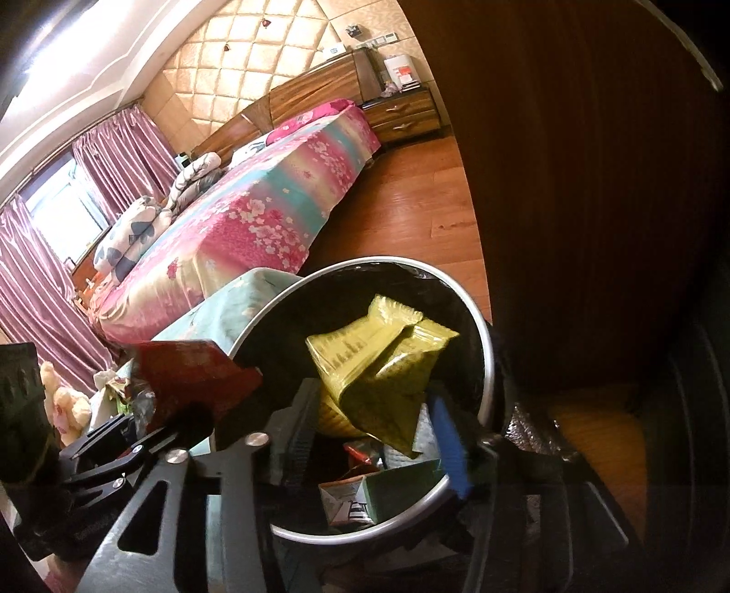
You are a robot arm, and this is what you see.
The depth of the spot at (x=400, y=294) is 20.2cm.
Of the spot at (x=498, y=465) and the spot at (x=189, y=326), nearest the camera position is the spot at (x=498, y=465).
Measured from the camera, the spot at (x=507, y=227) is 24.4cm away.
